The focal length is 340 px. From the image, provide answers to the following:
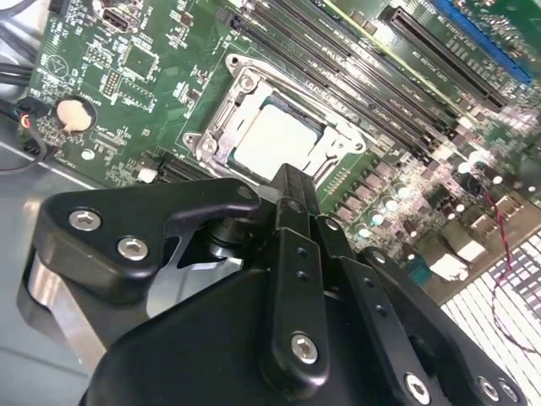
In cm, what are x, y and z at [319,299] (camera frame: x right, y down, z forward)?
(1.2, 2.3, 7.8)

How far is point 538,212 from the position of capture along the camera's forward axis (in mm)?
215

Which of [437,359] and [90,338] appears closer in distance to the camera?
[90,338]

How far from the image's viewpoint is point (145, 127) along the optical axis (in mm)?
214

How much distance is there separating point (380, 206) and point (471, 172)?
0.210 ft

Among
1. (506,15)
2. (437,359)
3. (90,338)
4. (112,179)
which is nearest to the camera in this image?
(90,338)

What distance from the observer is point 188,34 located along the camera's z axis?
18.6 centimetres

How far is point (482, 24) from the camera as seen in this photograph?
0.544 ft

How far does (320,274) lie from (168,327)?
1.62 inches

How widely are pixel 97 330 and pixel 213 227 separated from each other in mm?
50

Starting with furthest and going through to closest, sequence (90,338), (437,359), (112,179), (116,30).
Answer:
(112,179)
(116,30)
(437,359)
(90,338)

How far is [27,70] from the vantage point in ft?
0.679

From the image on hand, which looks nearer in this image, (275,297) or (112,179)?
(275,297)

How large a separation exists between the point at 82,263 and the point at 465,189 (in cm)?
24.3

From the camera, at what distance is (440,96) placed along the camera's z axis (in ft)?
0.664

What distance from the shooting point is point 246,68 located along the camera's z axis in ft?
0.626

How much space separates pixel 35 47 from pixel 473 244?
1.019ft

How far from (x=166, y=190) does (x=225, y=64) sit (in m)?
0.128

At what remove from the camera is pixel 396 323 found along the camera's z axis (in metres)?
0.081

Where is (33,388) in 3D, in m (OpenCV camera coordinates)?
(-0.091, 0.073, 0.128)

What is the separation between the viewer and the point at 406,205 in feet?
0.802

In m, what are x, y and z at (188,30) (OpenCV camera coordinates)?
(-0.045, -0.095, 0.185)

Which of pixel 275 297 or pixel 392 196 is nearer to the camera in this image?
pixel 275 297
